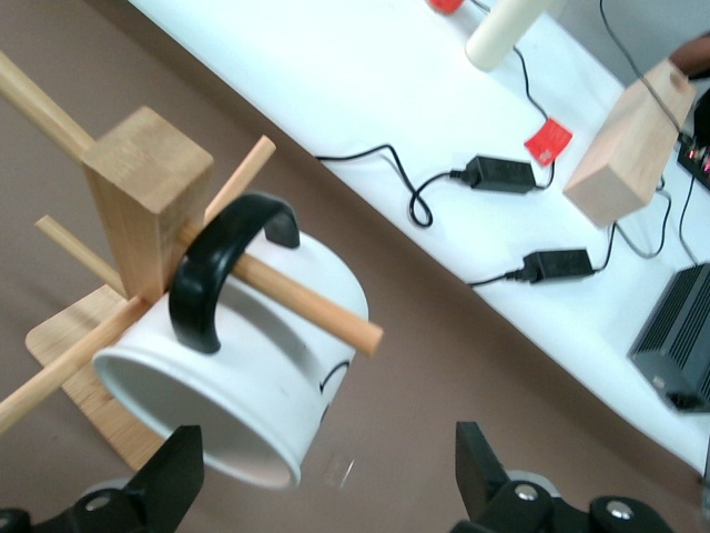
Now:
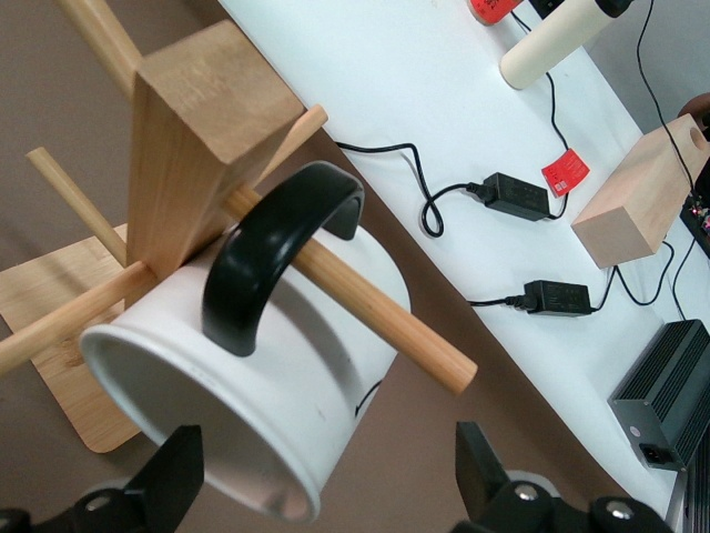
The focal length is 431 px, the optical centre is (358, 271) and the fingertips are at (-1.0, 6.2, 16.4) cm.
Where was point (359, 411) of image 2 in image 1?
[325, 388]
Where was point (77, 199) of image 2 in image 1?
[82, 254]
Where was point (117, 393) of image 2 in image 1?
[135, 407]
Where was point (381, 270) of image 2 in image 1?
[328, 268]
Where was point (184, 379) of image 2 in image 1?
[168, 380]
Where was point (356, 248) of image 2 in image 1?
[302, 253]
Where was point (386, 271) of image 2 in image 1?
[333, 269]
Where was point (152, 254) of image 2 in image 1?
[142, 289]
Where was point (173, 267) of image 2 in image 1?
[159, 295]
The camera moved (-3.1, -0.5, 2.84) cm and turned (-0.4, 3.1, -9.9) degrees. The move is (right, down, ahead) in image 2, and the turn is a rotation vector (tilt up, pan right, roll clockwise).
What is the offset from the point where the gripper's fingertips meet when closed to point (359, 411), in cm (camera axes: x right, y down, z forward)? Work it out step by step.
In image 1: (325, 388)
Lens distortion: small
With the camera's turn undone = (325, 388) rotated by (0.4, -3.1, 9.9) degrees = (282, 376)
Parallax in x = 282 - 359 = -77 px
Pixels from centre = 282 - 358 = -76 px
Depth = (focal length · move right - pixels from centre · move ahead) / parallax = (431 · (-3.1) - (-76) · 2.84) / (-77) = (-1336.1 - (-215.84)) / (-77) = -1120.26 / (-77) = 14.5 cm
Right of the camera = (x - centre x) · depth / focal length = (359 - 358) · 14.5 / 431 = 0.0 cm
Down from the camera = (y - centre y) · depth / focal length = (411 - 271) · 14.5 / 431 = 4.7 cm
Offset = (right, down, depth) - fingertips = (0.0, 4.7, 14.5) - (-1.0, 6.2, 16.4) = (1.0, -1.5, -1.9) cm
Would closing now pinch that exact spot? maybe
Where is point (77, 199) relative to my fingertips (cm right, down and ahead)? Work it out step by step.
In image 1: (82, 254)
Lens distortion: small
With the camera's turn undone = (82, 254) rotated by (0.4, -3.1, 9.9) degrees = (55, 199)
Parallax in x = 55 - 77 = -22 px
Pixels from centre = 55 - 358 = -303 px
Depth = (focal length · move right - pixels from centre · move ahead) / parallax = (431 · (-3.1) - (-303) · 2.84) / (-22) = (-1336.1 - (-860.52)) / (-22) = -475.58 / (-22) = 21.6 cm
Right of the camera ≈ -14.3 cm
Down from the camera ≈ -3.7 cm
Offset = (right, down, depth) - fingertips = (-14.3, -3.7, 21.6) - (-1.0, 6.2, 16.4) = (-13.3, -9.9, 5.2) cm
Would closing now pinch that exact spot? no
